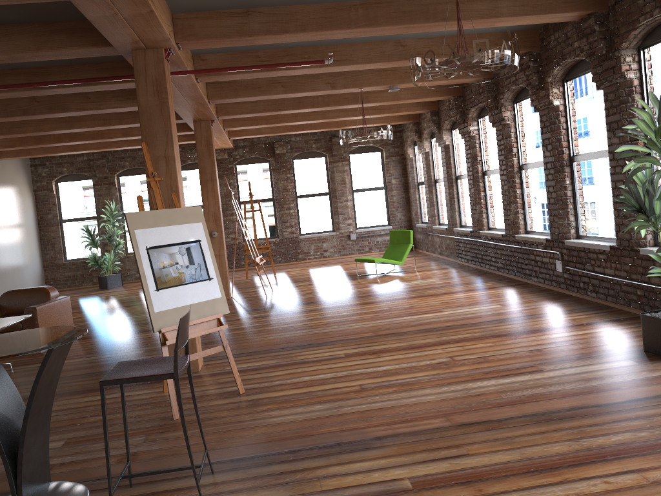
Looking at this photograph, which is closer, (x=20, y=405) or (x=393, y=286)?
(x=20, y=405)

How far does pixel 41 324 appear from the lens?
7.22 metres

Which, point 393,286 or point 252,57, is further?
point 393,286

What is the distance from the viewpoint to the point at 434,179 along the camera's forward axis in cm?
1306

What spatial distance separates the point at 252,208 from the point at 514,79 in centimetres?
669

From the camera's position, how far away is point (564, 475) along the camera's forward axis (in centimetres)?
287

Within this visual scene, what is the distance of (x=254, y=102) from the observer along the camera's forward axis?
9798mm

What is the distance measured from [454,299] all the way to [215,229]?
169 inches

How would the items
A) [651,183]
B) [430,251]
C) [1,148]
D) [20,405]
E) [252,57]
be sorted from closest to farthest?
1. [20,405]
2. [651,183]
3. [252,57]
4. [1,148]
5. [430,251]

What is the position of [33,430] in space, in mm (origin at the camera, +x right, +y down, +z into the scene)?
(-1556, 1095, 3000)

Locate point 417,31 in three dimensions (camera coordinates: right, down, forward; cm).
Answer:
(89, -194, 585)

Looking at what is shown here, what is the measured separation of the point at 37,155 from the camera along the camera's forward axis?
12.2 meters

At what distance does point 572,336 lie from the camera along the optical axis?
5.35 metres

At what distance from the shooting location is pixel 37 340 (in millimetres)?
3006

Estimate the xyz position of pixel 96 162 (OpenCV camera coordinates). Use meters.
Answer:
(-5.72, -1.45, 13.99)

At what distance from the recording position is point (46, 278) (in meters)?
14.1

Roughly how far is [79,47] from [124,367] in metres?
3.47

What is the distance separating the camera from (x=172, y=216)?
4.71 metres

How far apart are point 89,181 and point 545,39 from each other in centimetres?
1142

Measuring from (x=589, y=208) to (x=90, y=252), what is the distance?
1184cm

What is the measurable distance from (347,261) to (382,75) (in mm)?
6286

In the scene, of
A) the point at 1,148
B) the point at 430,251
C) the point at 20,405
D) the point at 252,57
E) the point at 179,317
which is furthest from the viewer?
the point at 430,251
